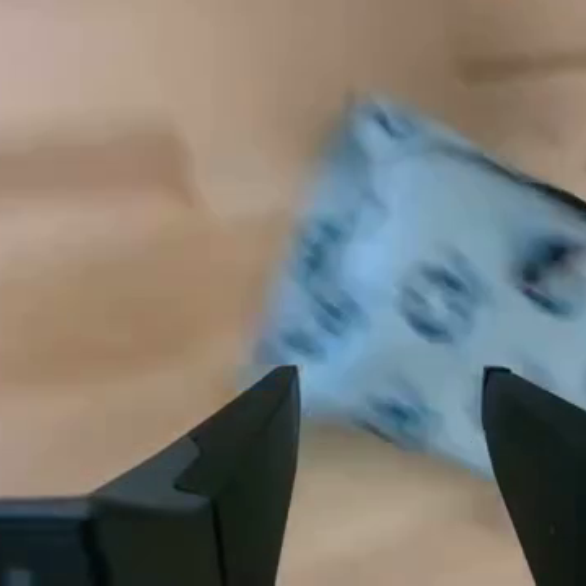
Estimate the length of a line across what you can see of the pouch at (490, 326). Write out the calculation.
Physical span: about 10.6 cm
Edges: (445, 456), (541, 185)
Span in pixels = sqrt((541 - 445)^2 + (456 - 185)^2) = 288 px
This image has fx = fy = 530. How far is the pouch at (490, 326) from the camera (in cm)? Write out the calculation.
Depth = focal length * physical span / span in pixels = 530 * 10.6 / 288 = 19.5 cm
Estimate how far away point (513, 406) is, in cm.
8.9
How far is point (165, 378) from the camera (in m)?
0.201
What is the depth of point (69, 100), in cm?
19.4
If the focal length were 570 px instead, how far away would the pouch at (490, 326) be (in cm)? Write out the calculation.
Depth = focal length * physical span / span in pixels = 570 * 10.6 / 288 = 21.0 cm
